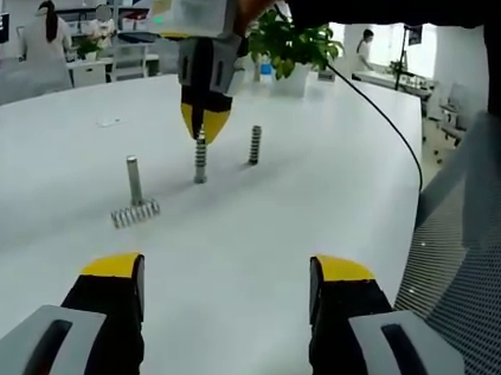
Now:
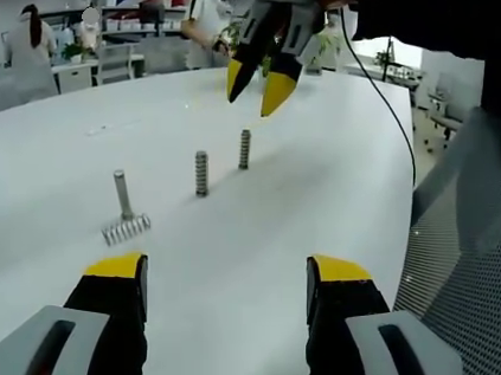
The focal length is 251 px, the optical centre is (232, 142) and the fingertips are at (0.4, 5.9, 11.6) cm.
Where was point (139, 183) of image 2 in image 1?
[149, 172]
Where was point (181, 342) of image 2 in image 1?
[180, 338]
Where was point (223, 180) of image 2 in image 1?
[232, 173]
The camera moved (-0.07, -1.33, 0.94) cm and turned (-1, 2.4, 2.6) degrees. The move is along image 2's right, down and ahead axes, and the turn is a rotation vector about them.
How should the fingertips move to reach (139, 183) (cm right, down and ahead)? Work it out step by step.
Match in image 1: (149, 172)
Lens distortion: too large to triangulate
Depth ≈ 32.0 cm
Right of the camera ≈ -12.6 cm
Down from the camera ≈ 5.7 cm
From the fingertips = (right, down, depth) − fingertips = (-12.6, 5.7, 32.0) − (0.4, 5.9, 11.6) = (-13.0, -0.2, 20.4) cm
Is that point where the fingertips would close? no
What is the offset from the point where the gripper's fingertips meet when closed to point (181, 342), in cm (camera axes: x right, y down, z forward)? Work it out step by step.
Match in image 1: (180, 338)
Lens distortion: too large to triangulate
Depth ≈ 13.1 cm
Right of the camera ≈ -3.5 cm
Down from the camera ≈ 14.0 cm
From the fingertips = (right, down, depth) − fingertips = (-3.5, 14.0, 13.1) − (0.4, 5.9, 11.6) = (-3.9, 8.1, 1.5) cm
Is that point where the fingertips would close? no
